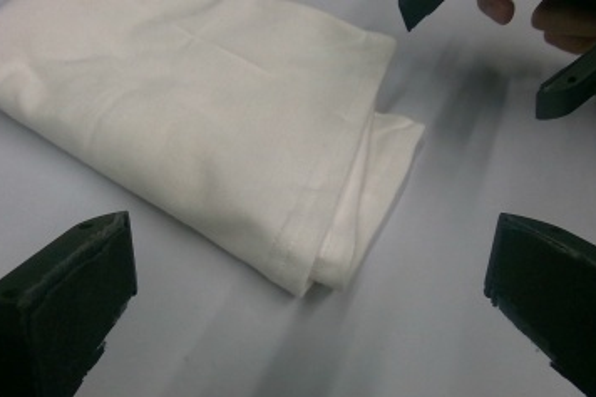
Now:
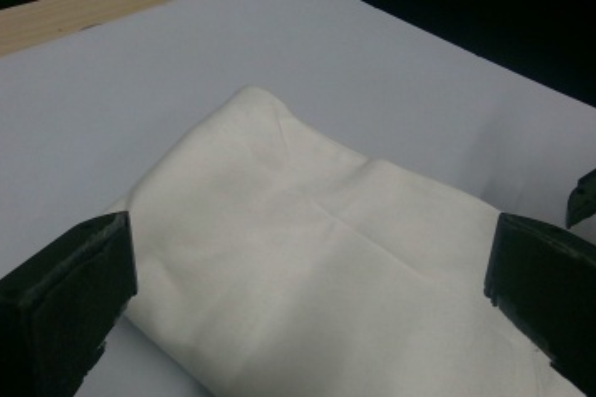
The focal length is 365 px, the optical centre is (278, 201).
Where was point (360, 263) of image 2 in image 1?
[213, 65]
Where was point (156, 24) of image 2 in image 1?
out of view
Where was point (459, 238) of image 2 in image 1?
[301, 42]
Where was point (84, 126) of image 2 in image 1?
out of view
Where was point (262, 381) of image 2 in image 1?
[112, 133]
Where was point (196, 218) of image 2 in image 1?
[60, 33]
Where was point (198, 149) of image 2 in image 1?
out of view
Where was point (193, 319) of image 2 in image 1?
[55, 99]
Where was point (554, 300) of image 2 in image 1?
on the gripper
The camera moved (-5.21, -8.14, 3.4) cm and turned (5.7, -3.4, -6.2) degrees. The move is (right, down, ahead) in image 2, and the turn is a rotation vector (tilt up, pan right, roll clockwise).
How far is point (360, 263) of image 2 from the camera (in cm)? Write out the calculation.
In image 1: (213, 65)
Lens distortion: small
Corrected for the turn = (213, 65) rotated by (-5.7, 3.4, 6.2) degrees = (249, 101)
Shift in y = 101 - 263 = -162 px
Pixels from centre = 101 - 201 = -100 px
Depth = (focal length * move down - pixels from centre * move ahead) / shift = (365 * (-8.14) - (-100) * 3.4) / (-162) = (-2971.1 - (-340)) / (-162) = -2631.1 / (-162) = 16.2 cm
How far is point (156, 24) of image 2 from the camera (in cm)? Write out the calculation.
In image 1: out of view, so can't triangulate
Depth ≈ 30.2 cm
